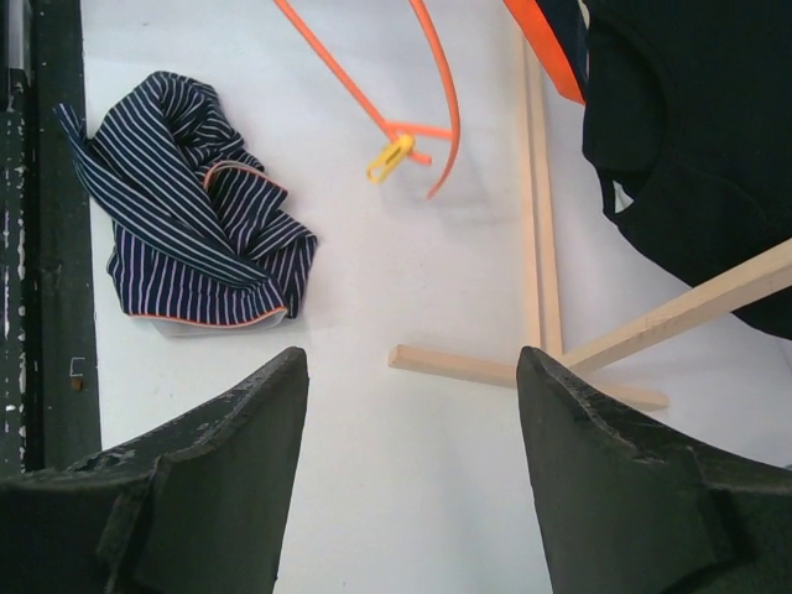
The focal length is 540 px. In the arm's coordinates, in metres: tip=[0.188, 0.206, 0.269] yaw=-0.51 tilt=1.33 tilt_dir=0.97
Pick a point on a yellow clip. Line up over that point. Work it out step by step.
Yellow clip: at (401, 154)
Where the gripper would land: (294, 468)
Error right in the image ≈ 0.071 m
Error up in the image ≈ 0.281 m
Image right, in the arm's axes = (cos(yaw), sin(yaw)) = (cos(-0.51), sin(-0.51)) = (0.873, -0.488)
Image up, in the arm's axes = (-sin(yaw), cos(yaw)) = (0.488, 0.873)
Move = error right × image right + error up × image up = 0.071 × (0.873, -0.488) + 0.281 × (0.488, 0.873) = (0.199, 0.211) m
New position = tip + move = (0.188, 0.206) + (0.199, 0.211) = (0.387, 0.417) m
Distance to move = √(0.199² + 0.211²) = 0.290 m
Lined up before moving (within 0.02 m)? 0.290 ≥ 0.02, so no
